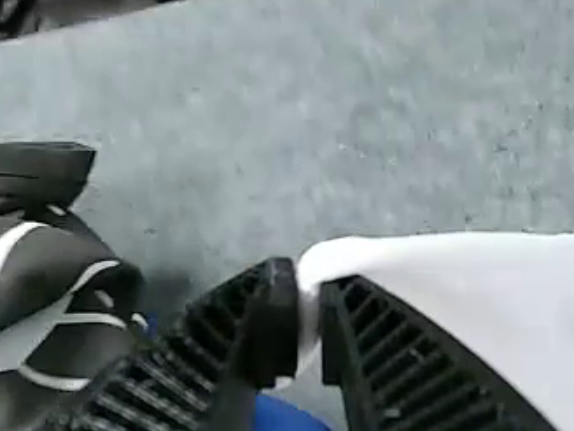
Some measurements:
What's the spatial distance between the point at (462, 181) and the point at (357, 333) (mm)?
167 millimetres
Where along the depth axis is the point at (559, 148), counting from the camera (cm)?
26.3 centimetres
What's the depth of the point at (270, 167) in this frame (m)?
0.318 metres
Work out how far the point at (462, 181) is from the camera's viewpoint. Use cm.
27.3 centimetres
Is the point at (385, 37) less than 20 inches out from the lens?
yes
